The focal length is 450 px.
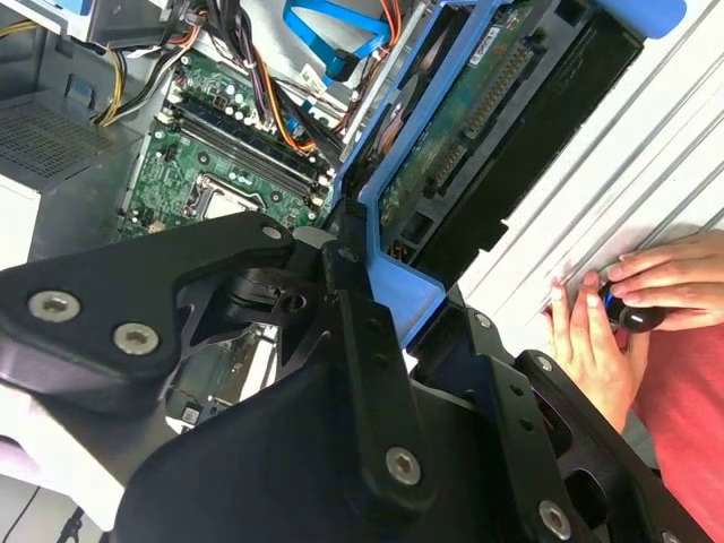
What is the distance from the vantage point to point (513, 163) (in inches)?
4.58

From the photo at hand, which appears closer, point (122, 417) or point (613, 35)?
point (122, 417)

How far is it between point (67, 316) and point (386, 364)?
0.053 metres

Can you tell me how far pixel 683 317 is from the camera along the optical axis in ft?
1.480

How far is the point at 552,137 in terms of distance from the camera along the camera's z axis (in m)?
0.111

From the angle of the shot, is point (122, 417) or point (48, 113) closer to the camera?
point (122, 417)

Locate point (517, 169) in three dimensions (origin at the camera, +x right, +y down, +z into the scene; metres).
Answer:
(0.041, -0.026, 0.117)

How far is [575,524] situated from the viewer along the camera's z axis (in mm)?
71

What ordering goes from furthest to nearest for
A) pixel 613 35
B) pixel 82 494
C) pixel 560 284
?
pixel 560 284
pixel 613 35
pixel 82 494

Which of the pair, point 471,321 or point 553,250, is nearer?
point 471,321

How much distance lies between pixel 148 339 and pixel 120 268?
18mm

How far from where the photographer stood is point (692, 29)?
0.368 metres

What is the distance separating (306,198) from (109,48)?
0.666ft

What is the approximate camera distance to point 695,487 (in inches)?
21.55

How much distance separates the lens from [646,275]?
1.422 feet

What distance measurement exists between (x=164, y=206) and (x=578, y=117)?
422 millimetres

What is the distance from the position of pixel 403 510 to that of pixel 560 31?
10.5 cm

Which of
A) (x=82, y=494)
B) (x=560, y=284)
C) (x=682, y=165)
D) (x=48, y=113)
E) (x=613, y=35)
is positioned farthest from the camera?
(x=560, y=284)

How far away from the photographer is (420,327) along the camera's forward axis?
13.6 cm

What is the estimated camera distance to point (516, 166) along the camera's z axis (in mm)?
116

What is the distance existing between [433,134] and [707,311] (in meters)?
0.461

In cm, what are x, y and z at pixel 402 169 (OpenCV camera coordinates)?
(1.4, -3.3, 14.9)

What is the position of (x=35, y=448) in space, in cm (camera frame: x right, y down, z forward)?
(-5.0, 2.8, 6.8)
